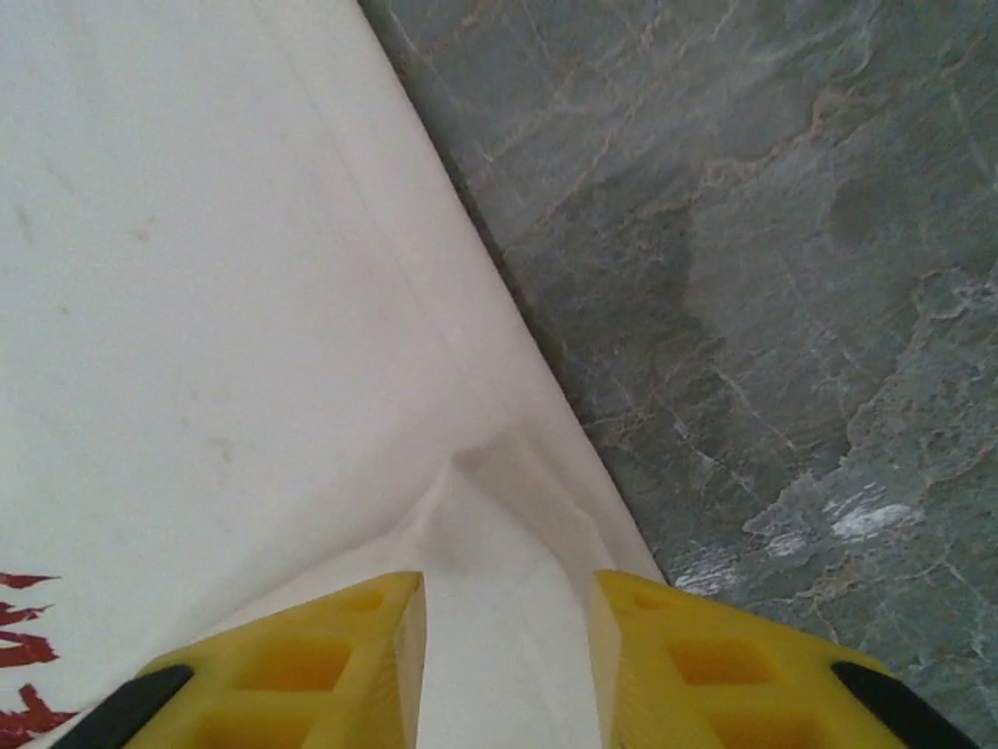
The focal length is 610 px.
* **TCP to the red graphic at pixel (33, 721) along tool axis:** 0.059 m.
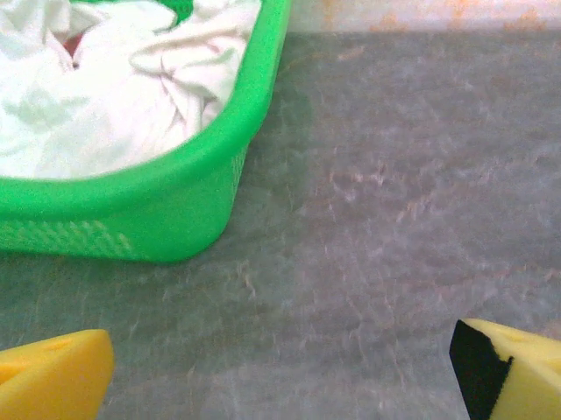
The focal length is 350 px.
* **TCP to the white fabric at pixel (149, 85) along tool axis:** 0.187 m.
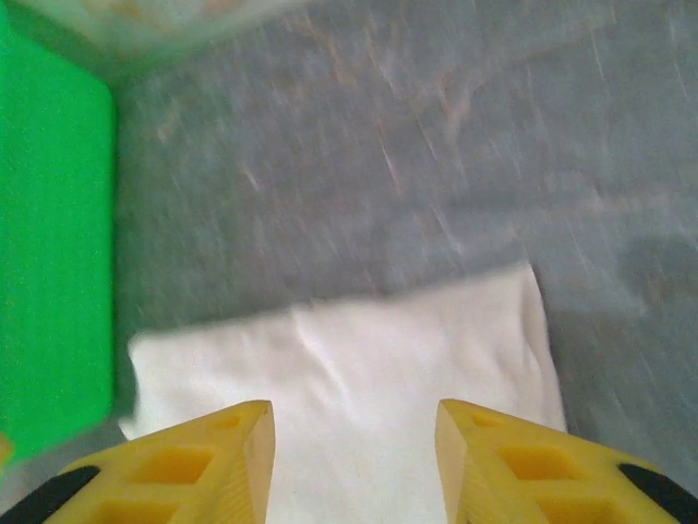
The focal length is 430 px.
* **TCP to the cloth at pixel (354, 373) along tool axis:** 0.086 m.
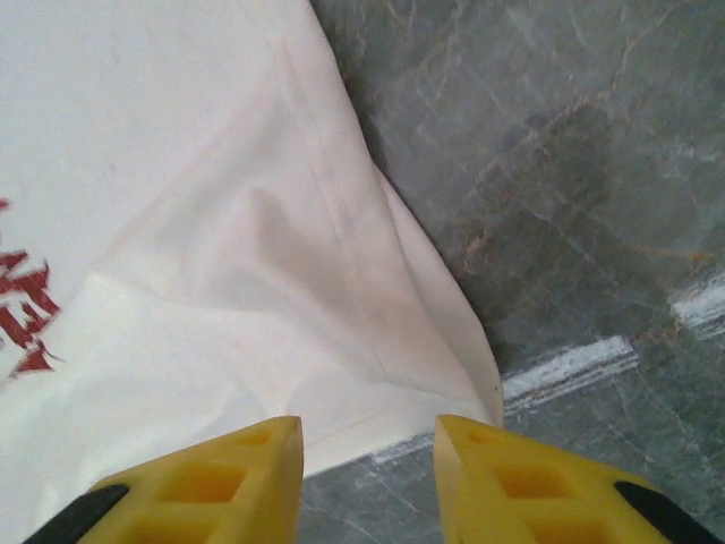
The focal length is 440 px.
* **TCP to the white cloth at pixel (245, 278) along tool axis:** 0.078 m.
